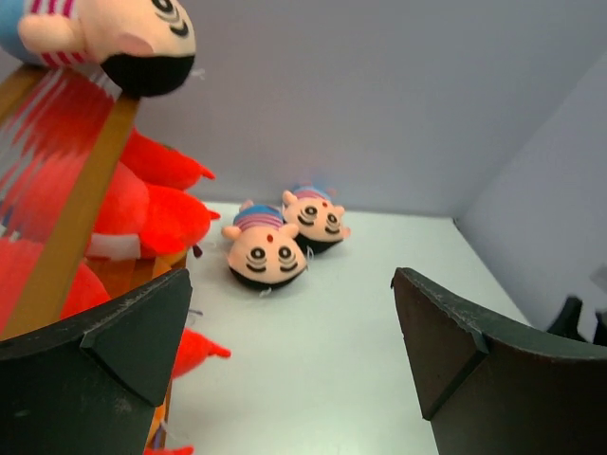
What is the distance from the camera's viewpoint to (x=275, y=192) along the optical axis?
0.789m

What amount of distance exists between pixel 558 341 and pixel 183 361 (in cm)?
29.4

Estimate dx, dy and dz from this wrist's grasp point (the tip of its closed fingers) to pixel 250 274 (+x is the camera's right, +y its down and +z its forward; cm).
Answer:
(-8.0, 4.9, 43.1)

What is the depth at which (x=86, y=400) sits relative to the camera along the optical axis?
0.079 meters

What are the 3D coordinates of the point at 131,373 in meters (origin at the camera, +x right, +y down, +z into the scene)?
(-0.047, 0.037, 0.098)

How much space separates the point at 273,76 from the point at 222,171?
205 mm

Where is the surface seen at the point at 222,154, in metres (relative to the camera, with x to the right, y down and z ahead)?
(-0.153, -0.144, 0.679)

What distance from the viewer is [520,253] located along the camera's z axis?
914mm

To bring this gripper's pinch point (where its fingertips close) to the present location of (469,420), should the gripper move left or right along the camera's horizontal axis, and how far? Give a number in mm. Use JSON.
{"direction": "right", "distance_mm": 42}

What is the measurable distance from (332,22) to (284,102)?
14.6cm

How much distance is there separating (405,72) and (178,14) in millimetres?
448

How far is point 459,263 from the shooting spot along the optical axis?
2.953 feet

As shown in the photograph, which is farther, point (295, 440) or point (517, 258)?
point (517, 258)

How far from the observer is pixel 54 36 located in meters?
0.299

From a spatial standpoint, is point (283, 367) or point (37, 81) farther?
point (283, 367)

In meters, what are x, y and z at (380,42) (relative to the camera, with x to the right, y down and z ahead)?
(0.123, -0.313, 0.604)

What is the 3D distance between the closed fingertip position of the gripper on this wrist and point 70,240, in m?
0.160

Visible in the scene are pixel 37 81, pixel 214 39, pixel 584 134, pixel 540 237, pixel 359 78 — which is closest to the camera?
pixel 37 81

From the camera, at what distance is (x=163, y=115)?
1.934 feet

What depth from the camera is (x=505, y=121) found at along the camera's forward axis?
0.829 m

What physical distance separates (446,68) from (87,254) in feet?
2.158

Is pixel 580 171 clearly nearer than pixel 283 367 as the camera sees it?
No

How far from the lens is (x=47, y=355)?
2.66 inches

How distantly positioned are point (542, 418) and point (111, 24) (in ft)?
1.206

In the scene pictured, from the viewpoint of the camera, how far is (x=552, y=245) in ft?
2.775

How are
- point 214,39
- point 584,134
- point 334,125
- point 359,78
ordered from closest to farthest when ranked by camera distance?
point 214,39 → point 359,78 → point 334,125 → point 584,134

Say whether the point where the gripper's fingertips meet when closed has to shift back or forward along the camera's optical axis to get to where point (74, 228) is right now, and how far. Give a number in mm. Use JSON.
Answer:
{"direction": "forward", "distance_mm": 85}
